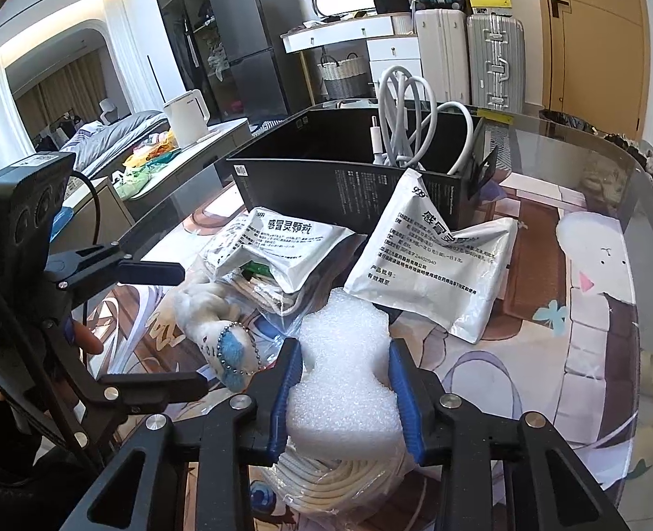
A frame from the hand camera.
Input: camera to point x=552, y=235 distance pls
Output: About 179mm
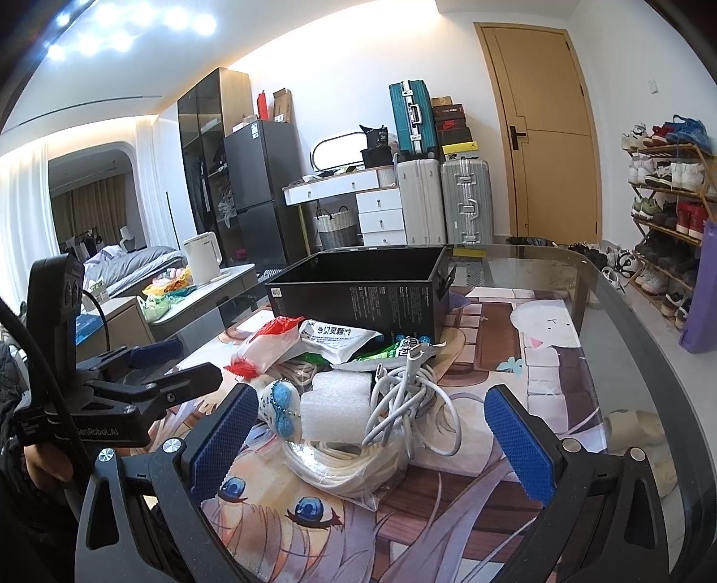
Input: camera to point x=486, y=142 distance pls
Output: About 1864mm
